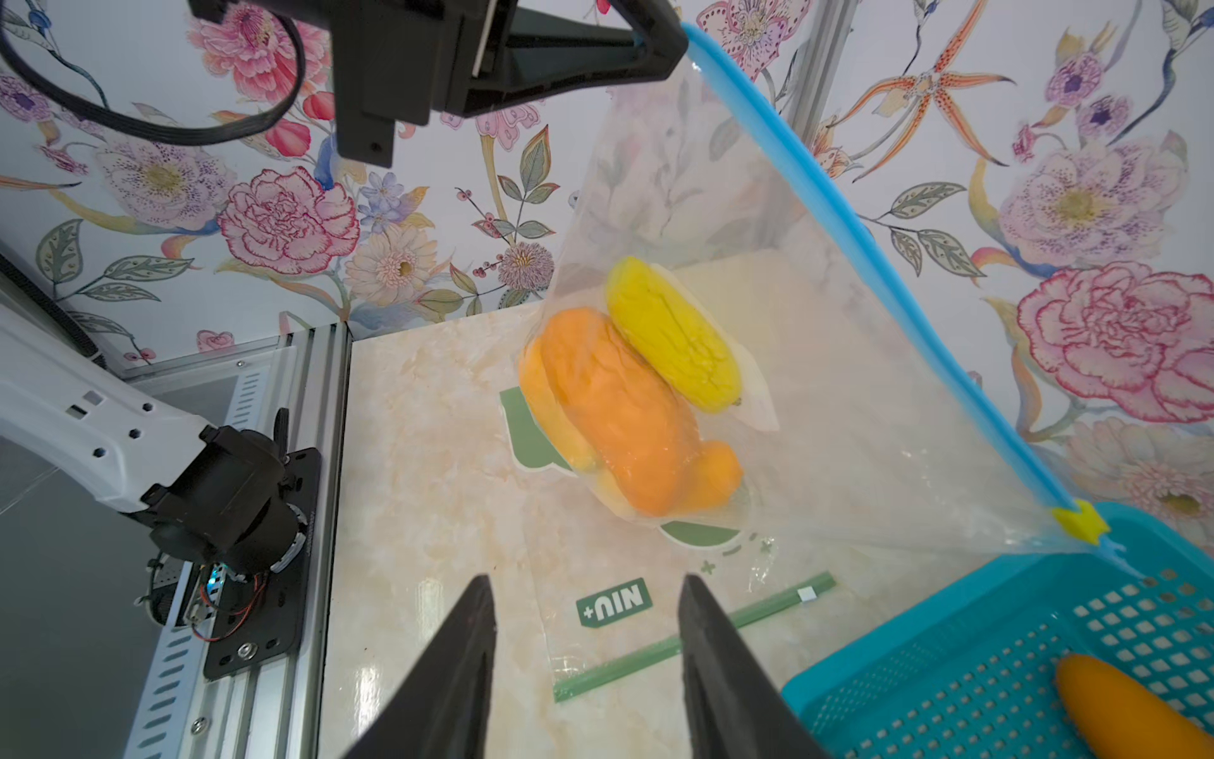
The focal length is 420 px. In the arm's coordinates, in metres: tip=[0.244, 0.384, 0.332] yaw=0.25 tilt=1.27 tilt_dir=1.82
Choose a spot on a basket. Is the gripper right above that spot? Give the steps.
Basket: pixel (984, 656)
Going straight down, the gripper lands: below the picture
Gap right in the picture ≈ 0.321 m
Gap up in the picture ≈ 0.067 m
Picture right, in the arm's axes = (cos(yaw), sin(yaw)) = (cos(0.25), sin(0.25)) = (0.969, 0.247)
Picture up, in the arm's axes = (-sin(yaw), cos(yaw)) = (-0.247, 0.969)
Move = gap right × picture right + gap up × picture up = 0.321 × (0.969, 0.247) + 0.067 × (-0.247, 0.969) = (0.295, 0.144) m
New position = tip + move = (0.244, 0.384) + (0.295, 0.144) = (0.539, 0.528) m
Distance to move = √(0.295² + 0.144²) = 0.328 m
Lined up (within 0.02 m)? 0.328 ≥ 0.02, so no
